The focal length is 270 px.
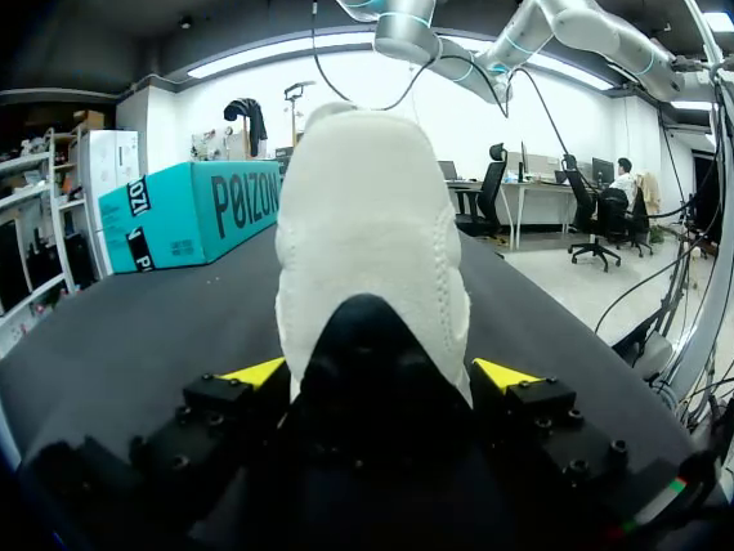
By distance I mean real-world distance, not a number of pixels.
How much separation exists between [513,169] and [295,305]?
3.420 m

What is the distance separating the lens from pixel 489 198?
1983 millimetres

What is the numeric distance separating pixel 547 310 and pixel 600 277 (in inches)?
102.58

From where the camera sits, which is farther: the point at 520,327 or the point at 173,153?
the point at 173,153

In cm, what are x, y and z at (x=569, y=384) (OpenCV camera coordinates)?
(11.0, 6.1, 10.9)

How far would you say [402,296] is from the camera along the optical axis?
67 mm

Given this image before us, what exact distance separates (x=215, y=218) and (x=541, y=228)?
3.815m

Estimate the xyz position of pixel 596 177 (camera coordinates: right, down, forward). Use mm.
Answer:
(3217, -1372, 2596)

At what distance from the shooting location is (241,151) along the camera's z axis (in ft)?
8.578

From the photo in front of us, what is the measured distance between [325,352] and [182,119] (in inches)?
168.12

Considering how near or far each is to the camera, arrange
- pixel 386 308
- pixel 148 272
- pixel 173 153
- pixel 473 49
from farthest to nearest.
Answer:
pixel 173 153
pixel 473 49
pixel 148 272
pixel 386 308

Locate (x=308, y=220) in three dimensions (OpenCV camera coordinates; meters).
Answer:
(-0.015, -0.014, 0.069)

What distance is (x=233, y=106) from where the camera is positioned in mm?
2016

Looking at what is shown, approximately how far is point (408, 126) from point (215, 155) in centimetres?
380.9

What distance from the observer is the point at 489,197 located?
77.94 inches

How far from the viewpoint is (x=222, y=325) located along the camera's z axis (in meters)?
0.197

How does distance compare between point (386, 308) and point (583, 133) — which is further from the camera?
point (583, 133)

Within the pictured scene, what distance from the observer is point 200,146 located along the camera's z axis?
2.855 meters

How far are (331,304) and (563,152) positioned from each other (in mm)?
4250

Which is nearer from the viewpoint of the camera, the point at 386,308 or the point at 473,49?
the point at 386,308

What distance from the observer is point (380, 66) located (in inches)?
98.06

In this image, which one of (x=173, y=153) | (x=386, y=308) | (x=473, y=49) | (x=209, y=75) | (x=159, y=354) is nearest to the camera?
(x=386, y=308)

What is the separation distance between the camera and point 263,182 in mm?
573
